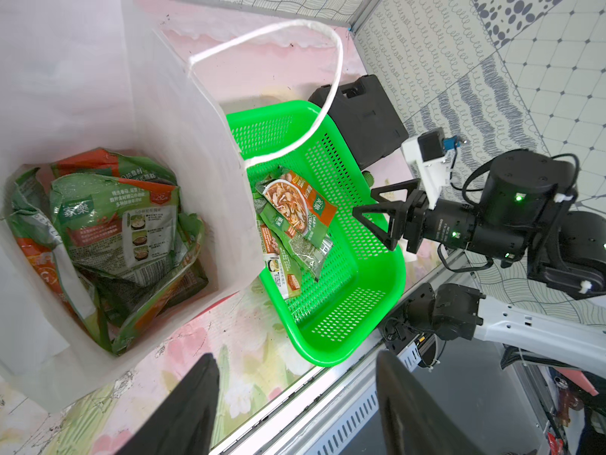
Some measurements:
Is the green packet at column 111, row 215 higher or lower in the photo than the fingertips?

higher

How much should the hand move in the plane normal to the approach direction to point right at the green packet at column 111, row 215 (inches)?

left by 7.7 in, down by 1.1 in

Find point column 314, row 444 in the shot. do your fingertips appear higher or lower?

higher

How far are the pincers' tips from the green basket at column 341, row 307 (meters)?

0.397 m

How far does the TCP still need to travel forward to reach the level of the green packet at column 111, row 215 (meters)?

0.179 m

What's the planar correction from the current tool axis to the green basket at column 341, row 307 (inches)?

right by 3.2 in, down by 10.1 in

